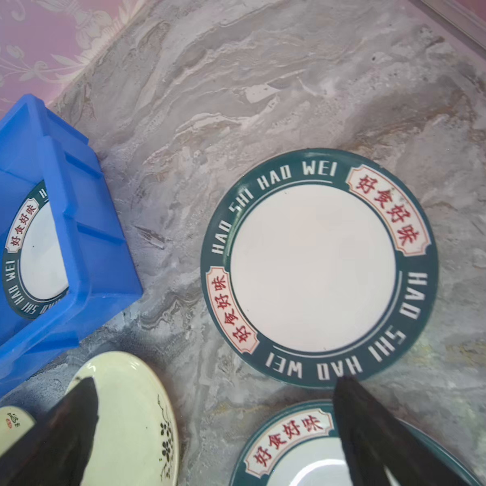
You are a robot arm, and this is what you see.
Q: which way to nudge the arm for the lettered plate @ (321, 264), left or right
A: right
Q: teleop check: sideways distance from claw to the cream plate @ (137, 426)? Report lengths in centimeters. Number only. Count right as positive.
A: -7.4
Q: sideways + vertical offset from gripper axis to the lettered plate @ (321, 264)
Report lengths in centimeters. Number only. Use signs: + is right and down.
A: 9.4, 3.6
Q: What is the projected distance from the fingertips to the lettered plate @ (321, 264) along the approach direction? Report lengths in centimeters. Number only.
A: 13.5
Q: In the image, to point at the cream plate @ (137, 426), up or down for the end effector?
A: down
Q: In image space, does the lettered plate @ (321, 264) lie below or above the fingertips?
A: above
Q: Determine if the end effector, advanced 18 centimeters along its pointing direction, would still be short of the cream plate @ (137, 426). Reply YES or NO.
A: NO
